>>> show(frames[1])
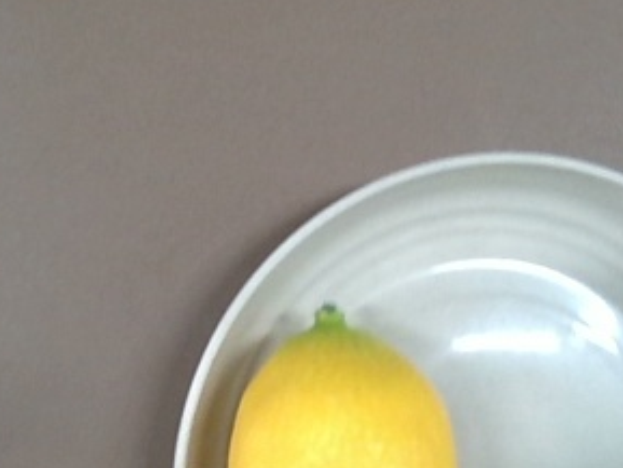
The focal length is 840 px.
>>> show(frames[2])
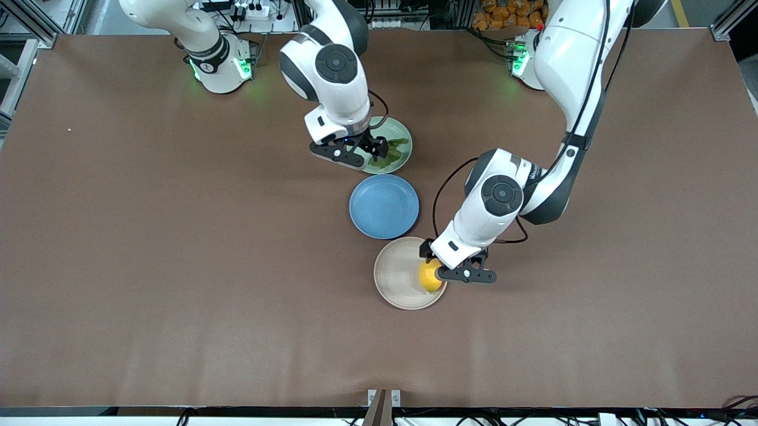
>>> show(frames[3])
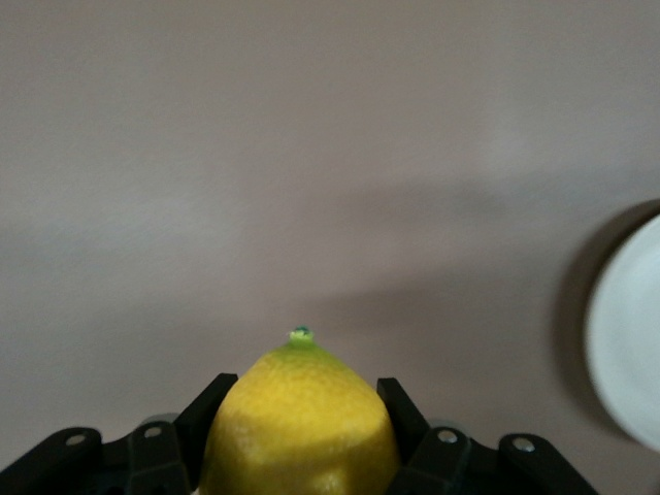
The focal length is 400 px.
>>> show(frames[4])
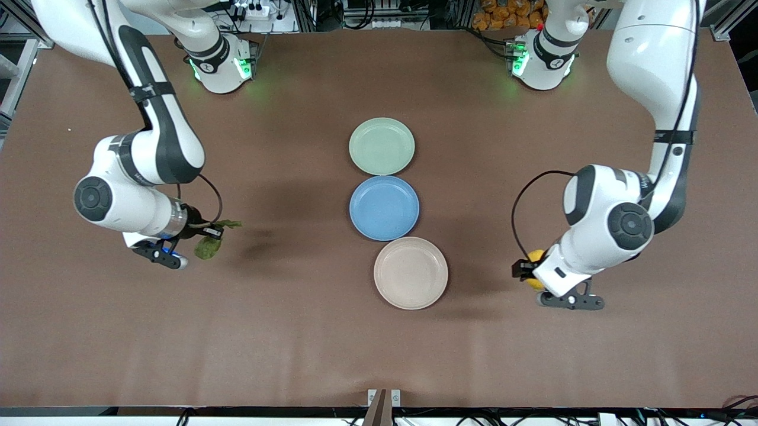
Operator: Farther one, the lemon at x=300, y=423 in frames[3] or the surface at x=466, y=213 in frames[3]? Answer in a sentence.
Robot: Comparing the lemon at x=300, y=423 in frames[3] with the surface at x=466, y=213 in frames[3], the object at greater depth is the surface at x=466, y=213 in frames[3].
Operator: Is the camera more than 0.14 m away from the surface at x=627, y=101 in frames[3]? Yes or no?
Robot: Yes
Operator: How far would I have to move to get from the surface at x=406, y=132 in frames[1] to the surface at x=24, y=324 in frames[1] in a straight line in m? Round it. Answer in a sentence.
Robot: The direct distance between the surface at x=406, y=132 in frames[1] and the surface at x=24, y=324 in frames[1] works out to 0.13 m.
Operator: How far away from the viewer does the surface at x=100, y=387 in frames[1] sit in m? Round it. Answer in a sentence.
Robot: The range from the camera to the surface at x=100, y=387 in frames[1] is 0.25 m.
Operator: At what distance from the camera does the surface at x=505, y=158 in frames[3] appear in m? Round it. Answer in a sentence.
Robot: Along the camera's viewing axis, the surface at x=505, y=158 in frames[3] is 0.29 m out.
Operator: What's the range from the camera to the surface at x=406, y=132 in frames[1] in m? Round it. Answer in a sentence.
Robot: The distance from the camera to the surface at x=406, y=132 in frames[1] is 0.27 m.
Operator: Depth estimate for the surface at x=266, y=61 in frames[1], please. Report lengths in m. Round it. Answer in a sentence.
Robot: Looking through the camera, the surface at x=266, y=61 in frames[1] is about 0.27 m away.
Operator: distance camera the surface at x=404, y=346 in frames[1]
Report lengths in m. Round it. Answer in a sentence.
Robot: Judging by eye, the surface at x=404, y=346 in frames[1] is 0.25 m from the camera.
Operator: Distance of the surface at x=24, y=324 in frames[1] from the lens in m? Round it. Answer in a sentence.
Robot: Seen from the camera, the surface at x=24, y=324 in frames[1] lies at a depth of 0.25 m.
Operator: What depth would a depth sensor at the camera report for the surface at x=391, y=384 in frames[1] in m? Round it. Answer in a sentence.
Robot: The scene depth at the surface at x=391, y=384 in frames[1] is 0.21 m.
